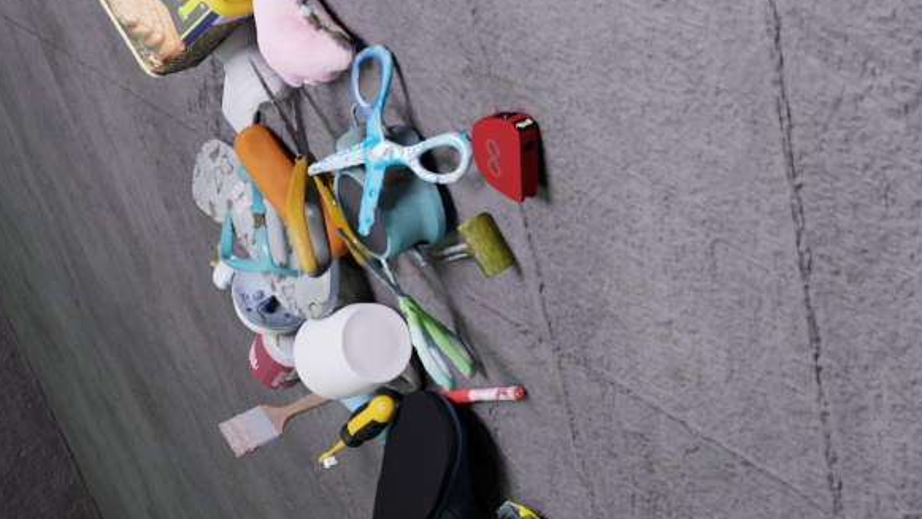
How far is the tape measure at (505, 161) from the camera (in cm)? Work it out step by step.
Edges: (515, 111), (515, 201)
Real span across the view ≈ 5.7 cm
Apparent span = 201 − 111 = 90 px
Focal length ≈ 1460 px
Distance from the camera = focal length × real span / apparent span = 1460 × 5.7 / 90 = 92.5 cm
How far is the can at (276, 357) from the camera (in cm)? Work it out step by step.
Edges: (273, 332), (273, 389)
Real span across the view ≈ 5.8 cm
Apparent span = 389 − 332 = 57 px
Distance from the camera = focal length × real span / apparent span = 1460 × 5.8 / 57 = 148.6 cm
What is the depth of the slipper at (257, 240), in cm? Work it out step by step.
Edges: (203, 144), (332, 311)
Real span across the view ≈ 19.3 cm
Apparent span = √((332 − 203)² + (311 − 144)²) = 211 px
Distance from the camera = focal length × real span / apparent span = 1460 × 19.3 / 211 = 133.5 cm
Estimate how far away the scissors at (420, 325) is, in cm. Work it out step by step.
Edges: (349, 237), (454, 388)
Real span across the view ≈ 14.1 cm
Apparent span = √((454 − 349)² + (388 − 237)²) = 184 px
Distance from the camera = focal length × real span / apparent span = 1460 × 14.1 / 184 = 111.9 cm
